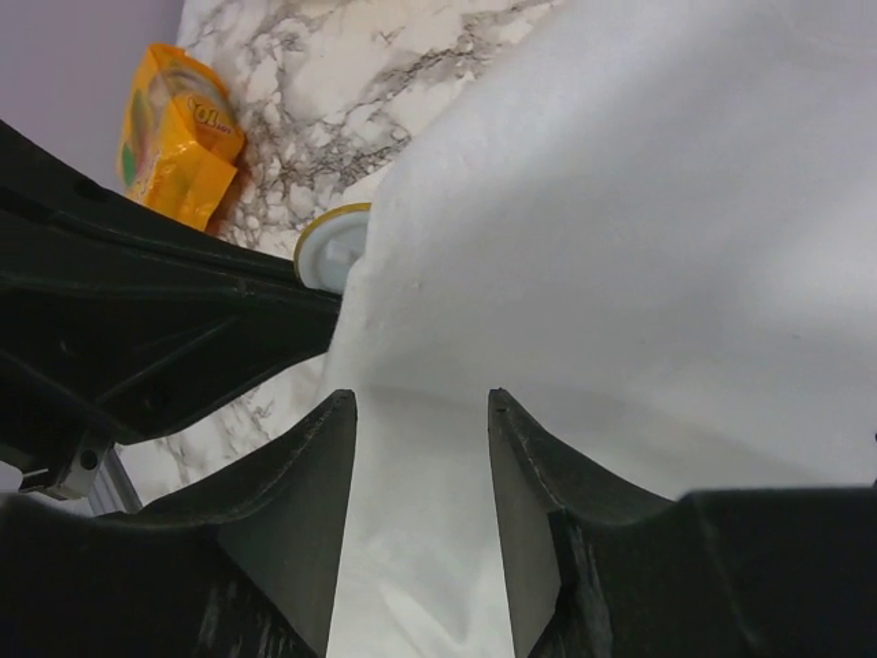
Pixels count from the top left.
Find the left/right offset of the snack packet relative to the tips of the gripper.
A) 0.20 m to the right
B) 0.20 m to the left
B
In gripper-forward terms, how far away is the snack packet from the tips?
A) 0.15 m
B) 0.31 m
B
